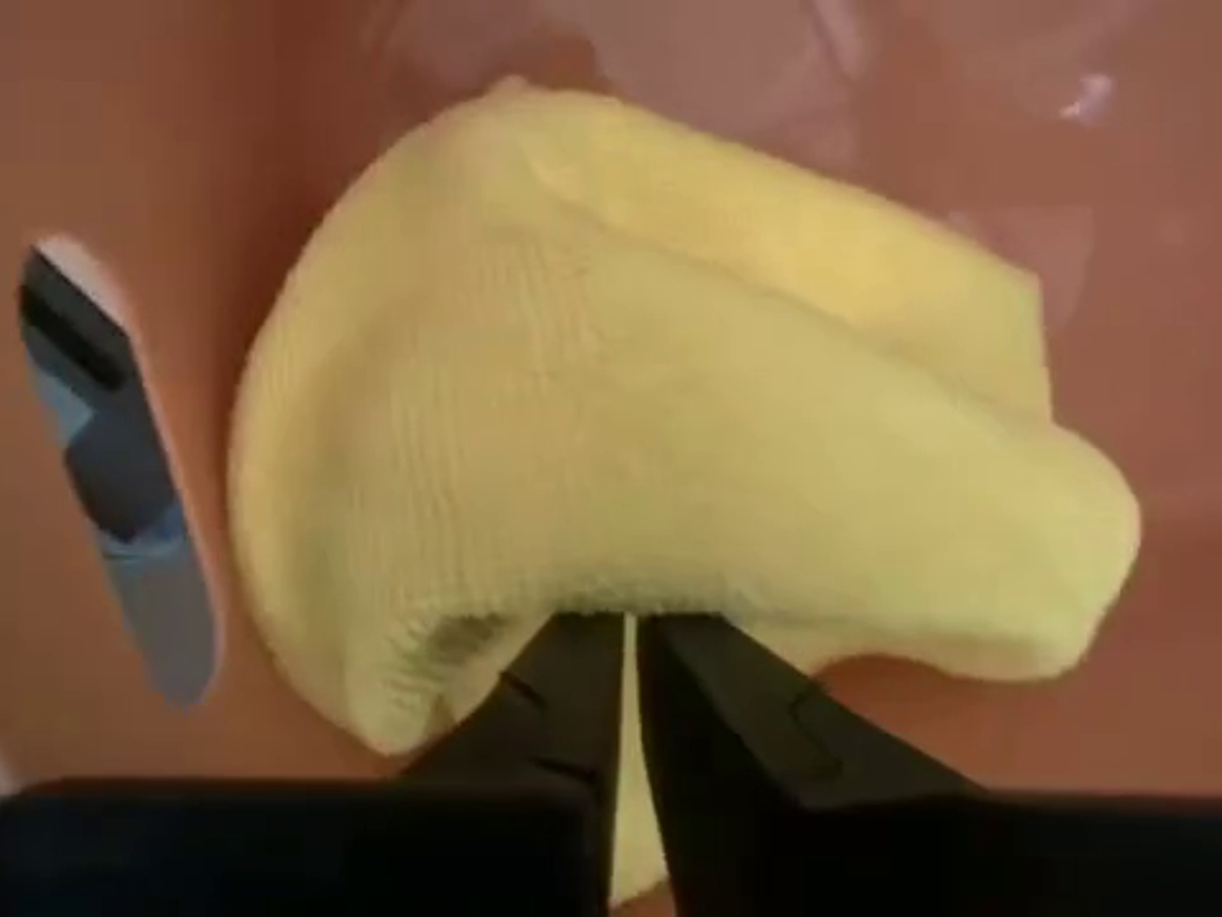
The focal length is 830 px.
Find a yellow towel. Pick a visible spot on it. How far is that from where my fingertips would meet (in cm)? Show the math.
Where the fingertips would meet: pixel (636, 603), depth ≈ 10.9 cm
Yellow towel: pixel (678, 406), depth ≈ 10.0 cm
Ahead = object depth - fingertip depth = 10.0 - 10.9 = -0.9 cm
Right of the fingertips ≈ 0.4 cm
Down from the fingertips ≈ -2.5 cm
Distance = √(ahead² + right² + down²) = √((-0.9)² + 0.4² + (-2.5)²) = 2.7 cm
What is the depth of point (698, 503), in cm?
9.9
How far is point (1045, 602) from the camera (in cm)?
10.7
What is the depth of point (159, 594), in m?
0.200
